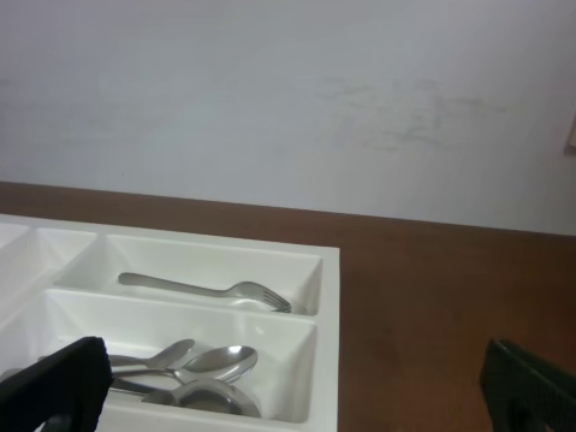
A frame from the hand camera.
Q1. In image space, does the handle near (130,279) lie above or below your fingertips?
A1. In the photo, the handle near (130,279) is above the fingertips.

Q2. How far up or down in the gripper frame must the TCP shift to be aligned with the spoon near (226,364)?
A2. 16.7 centimetres down relative to the gripper axis.

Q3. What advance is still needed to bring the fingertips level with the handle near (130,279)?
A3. The handle near (130,279) is 28.4 centimetres ahead.

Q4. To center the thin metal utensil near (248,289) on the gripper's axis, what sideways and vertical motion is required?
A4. Shift 4.7 centimetres left and 17.3 centimetres down.

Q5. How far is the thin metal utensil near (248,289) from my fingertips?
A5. It measures 32.5 centimetres.

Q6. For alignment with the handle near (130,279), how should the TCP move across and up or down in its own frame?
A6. Go 17.8 centimetres left and 17.1 centimetres down.

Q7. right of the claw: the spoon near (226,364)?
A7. no

